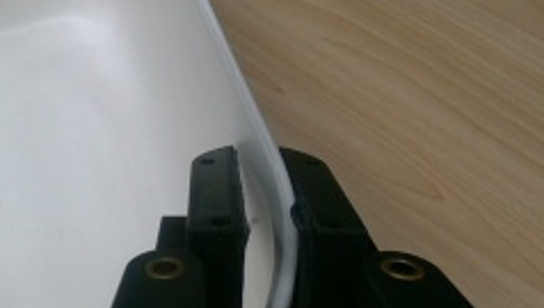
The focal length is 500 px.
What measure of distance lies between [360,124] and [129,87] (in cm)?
12.3

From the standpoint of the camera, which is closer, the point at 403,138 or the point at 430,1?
the point at 403,138

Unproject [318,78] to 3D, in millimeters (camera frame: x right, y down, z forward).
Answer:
(25, -42, 285)

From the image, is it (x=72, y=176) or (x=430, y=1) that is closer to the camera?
(x=72, y=176)

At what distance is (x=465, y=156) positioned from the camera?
0.27 meters

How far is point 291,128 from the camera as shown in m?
0.27

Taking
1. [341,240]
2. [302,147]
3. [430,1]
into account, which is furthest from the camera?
[430,1]

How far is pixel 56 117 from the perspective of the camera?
0.25 metres

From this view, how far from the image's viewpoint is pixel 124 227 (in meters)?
0.22

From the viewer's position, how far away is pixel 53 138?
0.25 m

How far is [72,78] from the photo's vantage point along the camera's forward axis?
0.857 ft

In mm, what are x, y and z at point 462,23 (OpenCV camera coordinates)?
(111, -77, 314)

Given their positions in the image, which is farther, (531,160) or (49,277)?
(531,160)

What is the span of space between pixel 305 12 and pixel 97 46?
0.13 meters

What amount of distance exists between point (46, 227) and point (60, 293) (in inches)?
1.34

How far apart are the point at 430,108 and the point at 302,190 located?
20.8 centimetres

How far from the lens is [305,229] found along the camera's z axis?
0.266 feet

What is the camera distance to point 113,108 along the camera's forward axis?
25.1cm

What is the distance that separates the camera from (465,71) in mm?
295

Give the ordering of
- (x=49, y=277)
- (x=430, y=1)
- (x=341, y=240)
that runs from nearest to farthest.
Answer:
(x=341, y=240) → (x=49, y=277) → (x=430, y=1)

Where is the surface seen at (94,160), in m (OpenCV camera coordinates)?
(-0.089, 0.003, 0.240)

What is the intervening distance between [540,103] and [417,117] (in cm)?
6.7

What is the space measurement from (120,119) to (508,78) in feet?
0.70
